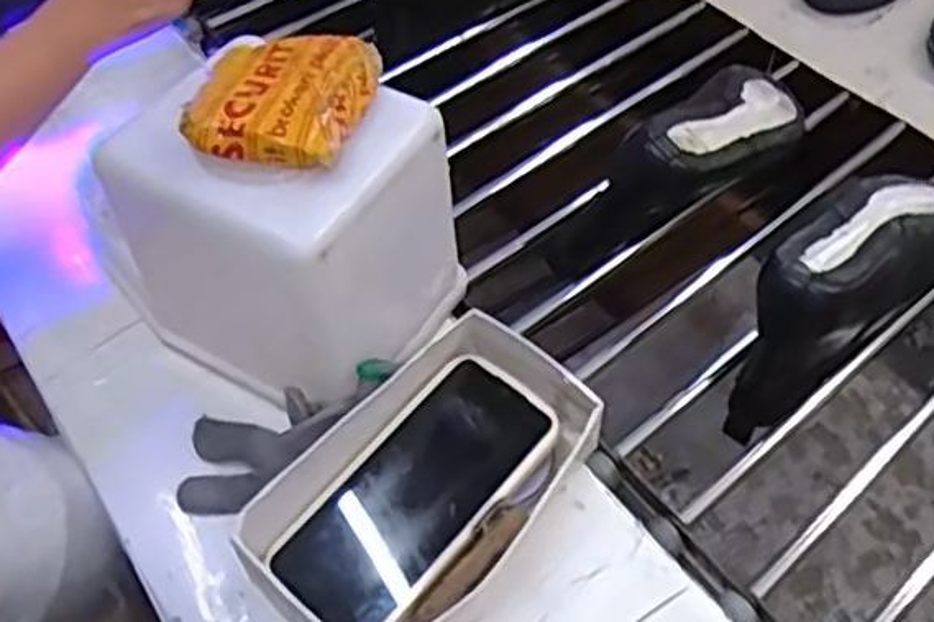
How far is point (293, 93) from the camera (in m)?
0.489
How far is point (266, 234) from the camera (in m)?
0.490
